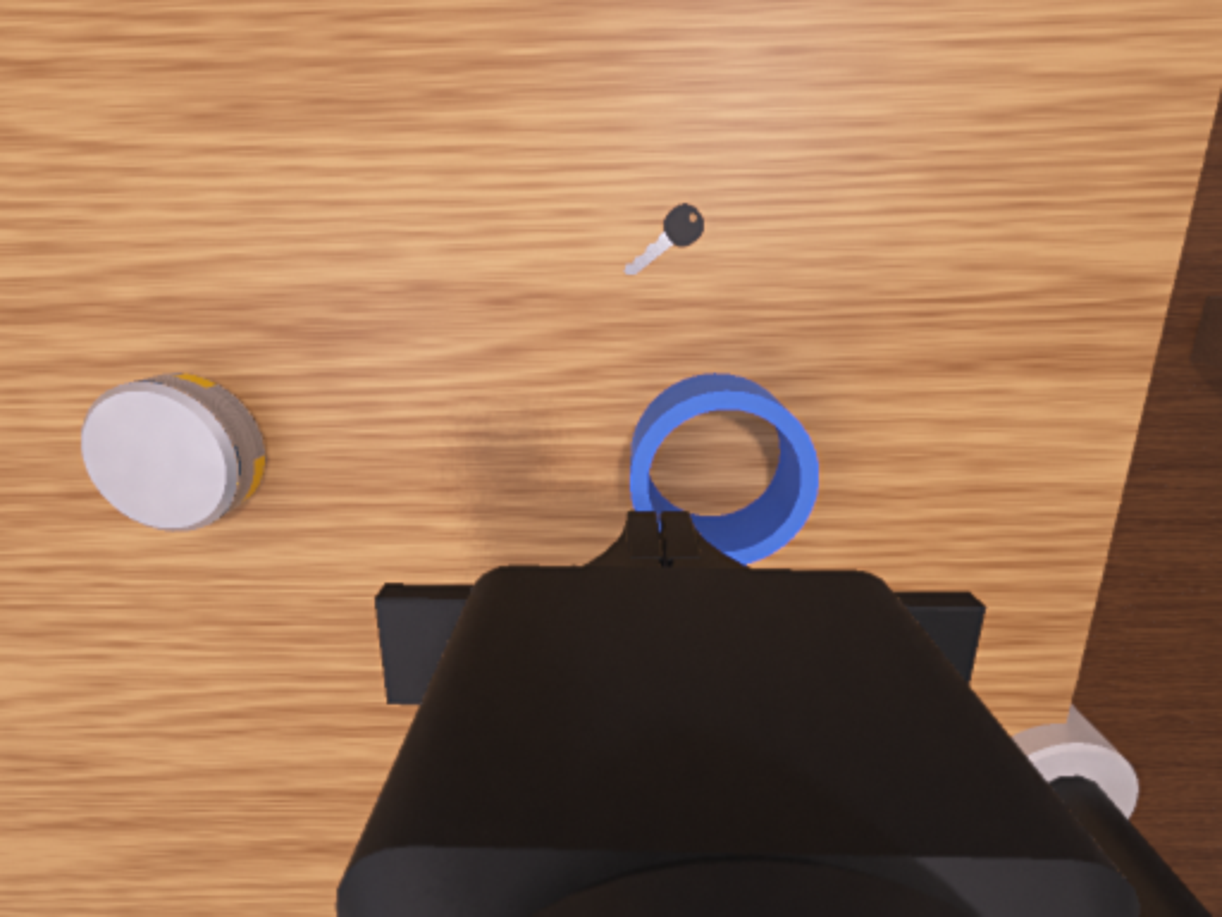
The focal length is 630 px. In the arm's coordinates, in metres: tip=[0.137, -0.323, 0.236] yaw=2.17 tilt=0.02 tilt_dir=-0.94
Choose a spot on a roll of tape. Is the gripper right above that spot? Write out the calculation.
Roll of tape: pixel (776, 500)
Going straight down, the gripper lands at: (646, 379)
Offset right in the image ≈ 0.073 m
Offset up in the image ≈ -0.061 m
Image right, in the arm's axes = (cos(yaw), sin(yaw)) = (cos(2.17), sin(2.17)) = (-0.564, 0.826)
Image up, in the arm's axes = (-sin(yaw), cos(yaw)) = (-0.826, -0.564)
Move = offset right · image right + offset up · image up = 0.073 · (-0.564, 0.826) + (-0.061) · (-0.826, -0.564) = (0.009, 0.095) m
New position = tip + move = (0.137, -0.323) + (0.009, 0.095) = (0.146, -0.228) m
Distance to move = √(0.009² + 0.095²) = 0.095 m
Lined up (within 0.02 m)? 0.095 ≥ 0.02, so no
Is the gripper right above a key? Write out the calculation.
Key: pixel (671, 235)
Going straight down, the gripper lands at: (646, 379)
Offset right in the image ≈ 0.011 m
Offset up in the image ≈ 0.075 m
Image right, in the arm's axes = (cos(yaw), sin(yaw)) = (cos(2.17), sin(2.17)) = (-0.564, 0.826)
Image up, in the arm's axes = (-sin(yaw), cos(yaw)) = (-0.826, -0.564)
Move = offset right · image right + offset up · image up = 0.011 · (-0.564, 0.826) + 0.075 · (-0.826, -0.564) = (-0.068, -0.033) m
New position = tip + move = (0.137, -0.323) + (-0.068, -0.033) = (0.069, -0.356) m
Distance to move = √((-0.068)² + (-0.033)²) = 0.076 m
Lined up (within 0.02 m)? 0.076 ≥ 0.02, so no
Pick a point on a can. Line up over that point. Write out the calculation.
Can: pixel (173, 450)
Going straight down, the gripper lands at: (646, 379)
Offset right in the image ≈ -0.250 m
Offset up in the image ≈ -0.036 m
Image right, in the arm's axes = (cos(yaw), sin(yaw)) = (cos(2.17), sin(2.17)) = (-0.564, 0.826)
Image up, in the arm's axes = (-sin(yaw), cos(yaw)) = (-0.826, -0.564)
Move = offset right · image right + offset up · image up = -0.250 · (-0.564, 0.826) + (-0.036) · (-0.826, -0.564) = (0.171, -0.186) m
New position = tip + move = (0.137, -0.323) + (0.171, -0.186) = (0.308, -0.509) m
Distance to move = √(0.171² + (-0.186)²) = 0.253 m
Lined up already (within 0.02 m)? 0.253 ≥ 0.02, so no
